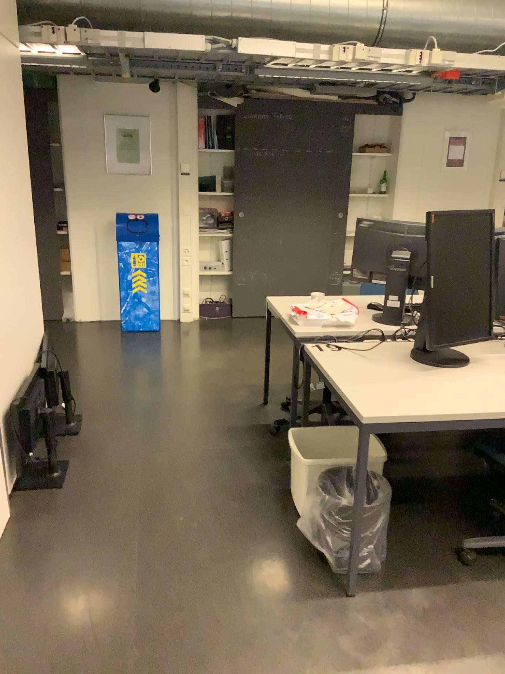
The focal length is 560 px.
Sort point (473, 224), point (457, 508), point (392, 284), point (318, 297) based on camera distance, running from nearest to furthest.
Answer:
point (473, 224) → point (457, 508) → point (392, 284) → point (318, 297)

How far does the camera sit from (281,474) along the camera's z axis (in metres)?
2.94

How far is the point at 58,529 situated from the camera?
241cm

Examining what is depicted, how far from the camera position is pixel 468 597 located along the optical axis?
209 cm

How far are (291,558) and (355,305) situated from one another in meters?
1.46

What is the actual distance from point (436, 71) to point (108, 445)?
3.00 m

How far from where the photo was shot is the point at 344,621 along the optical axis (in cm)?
196

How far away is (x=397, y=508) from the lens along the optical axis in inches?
104

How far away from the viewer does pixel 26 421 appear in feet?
8.73

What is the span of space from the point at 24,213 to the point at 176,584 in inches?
75.5

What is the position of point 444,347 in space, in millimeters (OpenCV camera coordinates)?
(816, 76, 2367)

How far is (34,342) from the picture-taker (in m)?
2.93

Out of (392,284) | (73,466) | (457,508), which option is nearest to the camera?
(457,508)

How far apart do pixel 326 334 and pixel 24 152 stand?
1.76m

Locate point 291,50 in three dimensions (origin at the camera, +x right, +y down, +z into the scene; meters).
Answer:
(0.24, -1.65, 3.30)

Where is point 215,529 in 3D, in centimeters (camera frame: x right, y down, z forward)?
(-16, 87, 245)

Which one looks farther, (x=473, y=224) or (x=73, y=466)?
(x=73, y=466)

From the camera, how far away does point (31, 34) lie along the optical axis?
309 cm

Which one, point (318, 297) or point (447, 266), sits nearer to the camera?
point (447, 266)

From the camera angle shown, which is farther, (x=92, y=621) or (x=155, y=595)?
(x=155, y=595)

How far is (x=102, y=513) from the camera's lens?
2.53m

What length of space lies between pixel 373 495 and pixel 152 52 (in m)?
2.69

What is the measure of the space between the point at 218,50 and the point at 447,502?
2.75 m
